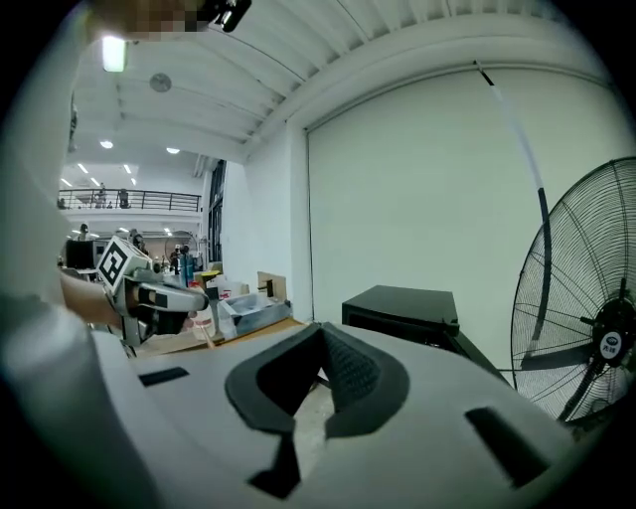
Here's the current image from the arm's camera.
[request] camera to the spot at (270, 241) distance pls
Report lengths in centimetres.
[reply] The camera is 153.6 cm from the spot at (270, 241).
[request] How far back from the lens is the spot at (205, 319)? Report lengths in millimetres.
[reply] Maybe 1424 mm.
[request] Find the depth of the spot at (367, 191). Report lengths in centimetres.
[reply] I'd say 105.7 cm.
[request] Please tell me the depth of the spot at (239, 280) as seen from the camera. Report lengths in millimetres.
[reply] Roughly 2131 mm from the viewpoint.
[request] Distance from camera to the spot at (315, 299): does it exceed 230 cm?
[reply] no
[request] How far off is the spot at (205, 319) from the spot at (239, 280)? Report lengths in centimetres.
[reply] Approximately 79.7 cm.
